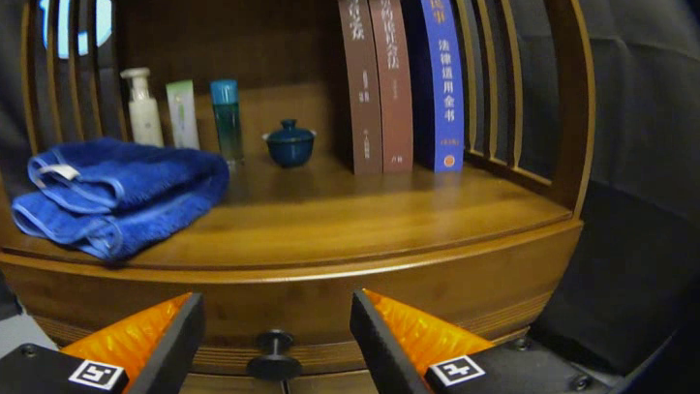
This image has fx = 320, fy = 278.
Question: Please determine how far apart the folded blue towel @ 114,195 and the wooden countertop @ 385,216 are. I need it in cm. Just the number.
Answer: 21.9

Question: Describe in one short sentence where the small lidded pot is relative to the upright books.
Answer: The small lidded pot is to the left of the upright books.

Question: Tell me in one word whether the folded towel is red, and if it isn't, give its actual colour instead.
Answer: Blue

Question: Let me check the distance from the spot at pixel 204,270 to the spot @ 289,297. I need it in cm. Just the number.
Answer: 6.0

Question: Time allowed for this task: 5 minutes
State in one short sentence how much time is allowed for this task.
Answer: The time allowed for this task is 5 minutes.

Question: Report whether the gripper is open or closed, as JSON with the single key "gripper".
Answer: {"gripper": "open"}

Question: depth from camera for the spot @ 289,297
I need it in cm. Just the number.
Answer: 19.0

